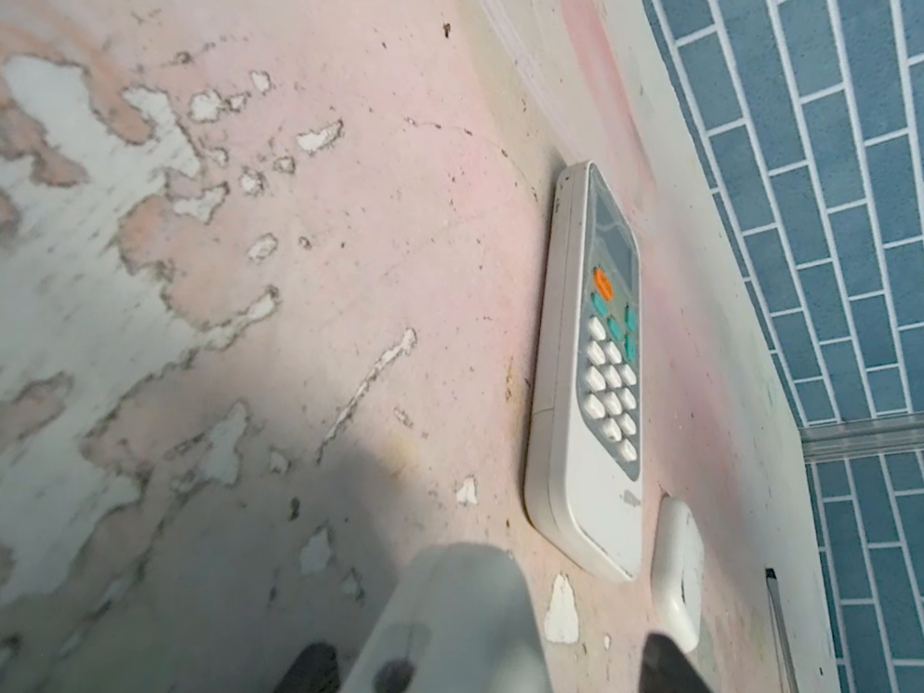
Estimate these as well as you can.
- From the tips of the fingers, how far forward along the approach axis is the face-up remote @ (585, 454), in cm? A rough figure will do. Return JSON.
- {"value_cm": 8}
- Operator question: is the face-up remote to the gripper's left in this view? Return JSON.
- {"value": false}
